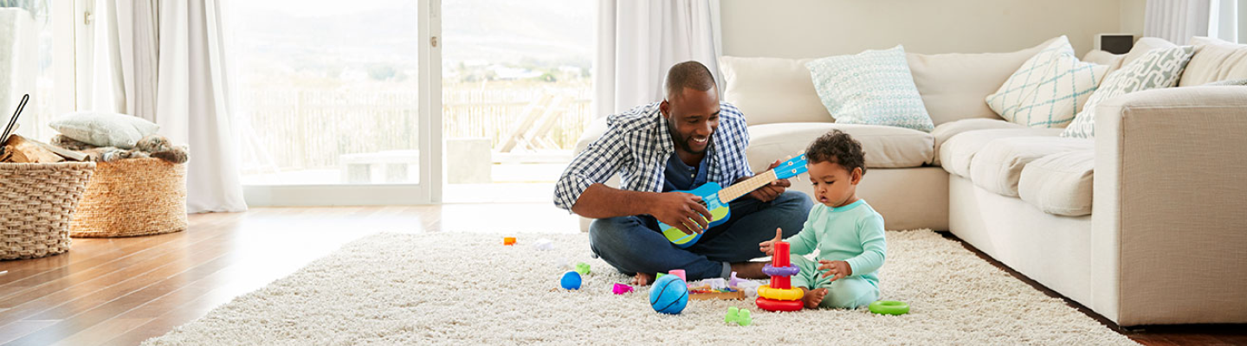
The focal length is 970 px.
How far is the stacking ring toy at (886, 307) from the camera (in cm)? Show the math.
Edge pixels: (867, 307), (909, 308)
True span ≈ 8.7 cm
Span in the image = √((909 - 867)² + (308 - 307)²) = 42 px
Distance from the camera = focal length · true span / span in the image = 970 · 8.7 / 42 = 200.9 cm
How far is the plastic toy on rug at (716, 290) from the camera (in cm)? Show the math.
Edge pixels: (688, 289), (742, 289)
True span ≈ 12.2 cm
Span in the image = 742 - 688 = 54 px
Distance from the camera = focal length · true span / span in the image = 970 · 12.2 / 54 = 219.1 cm
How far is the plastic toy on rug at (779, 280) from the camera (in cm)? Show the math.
Edge pixels: (779, 241), (779, 311)
True span ≈ 14.7 cm
Span in the image = 311 - 241 = 70 px
Distance from the camera = focal length · true span / span in the image = 970 · 14.7 / 70 = 203.7 cm
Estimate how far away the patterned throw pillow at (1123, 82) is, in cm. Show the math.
Edge pixels: (1060, 134), (1195, 50)
True span ≈ 47.1 cm
Span in the image = √((1195 - 1060)² + (134 - 50)²) = 159 px
Distance from the camera = focal length · true span / span in the image = 970 · 47.1 / 159 = 287.3 cm
